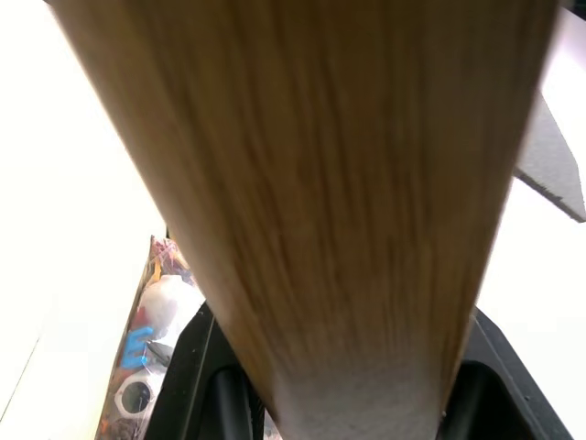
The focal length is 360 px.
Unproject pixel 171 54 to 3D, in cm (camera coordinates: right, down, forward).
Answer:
(-1.1, -1.5, 3.3)

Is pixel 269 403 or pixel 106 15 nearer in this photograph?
pixel 106 15

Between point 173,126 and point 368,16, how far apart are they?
21 millimetres

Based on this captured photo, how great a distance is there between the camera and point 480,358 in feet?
0.20

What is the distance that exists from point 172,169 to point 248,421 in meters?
0.05

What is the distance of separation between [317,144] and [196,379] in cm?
4.4

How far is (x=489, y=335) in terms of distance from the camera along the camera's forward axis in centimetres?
6.5

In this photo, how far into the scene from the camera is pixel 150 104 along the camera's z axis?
0.116ft

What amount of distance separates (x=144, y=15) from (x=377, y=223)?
0.03 m

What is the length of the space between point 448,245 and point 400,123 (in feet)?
0.05

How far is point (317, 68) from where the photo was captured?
1.31 inches

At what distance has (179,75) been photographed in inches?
1.33

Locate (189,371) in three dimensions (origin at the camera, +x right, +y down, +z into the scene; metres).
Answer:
(-0.016, 0.025, 0.060)

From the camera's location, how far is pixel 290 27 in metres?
0.03

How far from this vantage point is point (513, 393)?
0.183ft

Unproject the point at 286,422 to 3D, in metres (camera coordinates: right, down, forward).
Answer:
(-0.001, 0.036, 0.063)

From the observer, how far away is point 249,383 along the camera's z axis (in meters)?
0.06

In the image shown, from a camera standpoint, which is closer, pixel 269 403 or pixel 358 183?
pixel 358 183

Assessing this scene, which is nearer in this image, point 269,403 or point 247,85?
point 247,85

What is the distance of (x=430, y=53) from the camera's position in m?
0.03
